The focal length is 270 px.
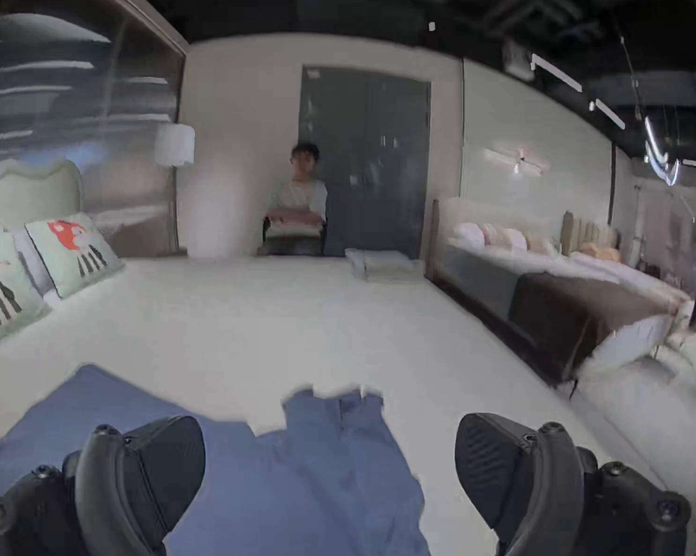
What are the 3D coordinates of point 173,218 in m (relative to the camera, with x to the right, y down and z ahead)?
(-1.859, -0.668, 2.427)

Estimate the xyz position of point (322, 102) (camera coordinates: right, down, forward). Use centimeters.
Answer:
(-24.0, -186.1, 242.8)

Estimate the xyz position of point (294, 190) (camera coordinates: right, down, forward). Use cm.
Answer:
(-37.2, -62.3, 180.9)

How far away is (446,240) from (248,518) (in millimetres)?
2900

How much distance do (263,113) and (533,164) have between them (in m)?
3.44

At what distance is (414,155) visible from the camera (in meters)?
2.74

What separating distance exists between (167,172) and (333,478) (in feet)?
9.82

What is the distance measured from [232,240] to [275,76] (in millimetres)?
1867

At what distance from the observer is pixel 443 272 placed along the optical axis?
2.71m

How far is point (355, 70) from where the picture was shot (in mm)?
2357

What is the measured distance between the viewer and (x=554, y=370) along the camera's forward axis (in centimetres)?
114.4

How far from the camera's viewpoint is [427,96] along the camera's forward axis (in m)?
2.54

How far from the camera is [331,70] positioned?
2.32 metres

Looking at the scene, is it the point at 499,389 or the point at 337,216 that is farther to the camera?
the point at 337,216

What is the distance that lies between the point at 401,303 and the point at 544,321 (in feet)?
3.59

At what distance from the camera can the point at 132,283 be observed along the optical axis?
82.2 centimetres

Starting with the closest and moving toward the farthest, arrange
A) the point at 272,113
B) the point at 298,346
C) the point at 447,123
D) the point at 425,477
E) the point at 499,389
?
the point at 425,477, the point at 499,389, the point at 298,346, the point at 272,113, the point at 447,123

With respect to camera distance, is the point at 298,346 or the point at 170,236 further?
the point at 170,236

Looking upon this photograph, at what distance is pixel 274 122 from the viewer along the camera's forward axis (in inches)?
94.97

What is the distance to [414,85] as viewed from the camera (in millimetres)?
2484

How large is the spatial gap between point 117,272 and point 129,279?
0.614 ft

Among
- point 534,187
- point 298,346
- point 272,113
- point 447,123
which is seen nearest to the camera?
point 298,346

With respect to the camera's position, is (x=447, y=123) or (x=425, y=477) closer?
(x=425, y=477)
